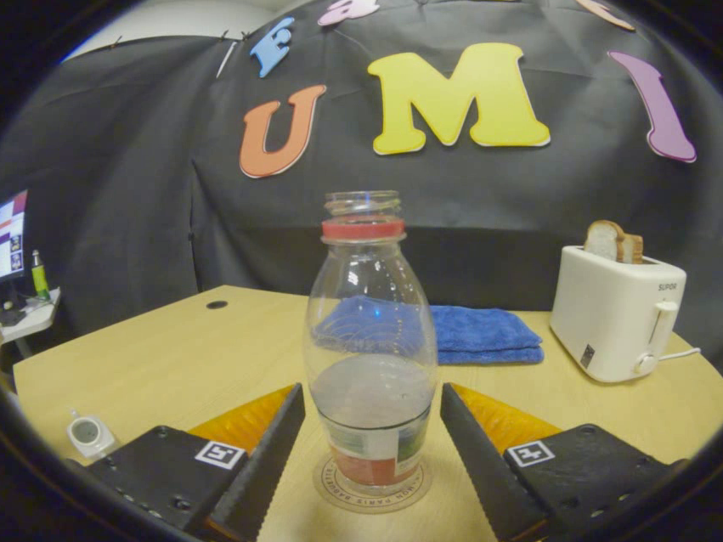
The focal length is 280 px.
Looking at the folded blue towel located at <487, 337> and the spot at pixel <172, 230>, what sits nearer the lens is the folded blue towel located at <487, 337>.
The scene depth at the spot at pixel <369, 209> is 100 millimeters.
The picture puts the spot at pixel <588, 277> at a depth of 262 millimeters.
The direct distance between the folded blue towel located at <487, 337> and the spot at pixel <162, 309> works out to 757 millimeters.
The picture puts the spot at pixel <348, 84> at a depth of 532 millimeters.
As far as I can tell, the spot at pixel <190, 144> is 887 millimeters from the camera.
